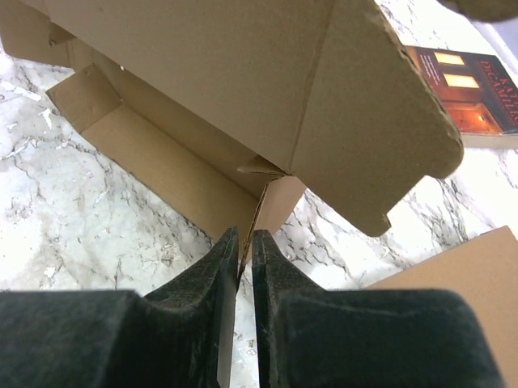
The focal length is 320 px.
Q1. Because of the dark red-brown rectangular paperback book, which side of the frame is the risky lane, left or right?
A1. right

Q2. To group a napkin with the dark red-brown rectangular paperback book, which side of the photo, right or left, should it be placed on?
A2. right

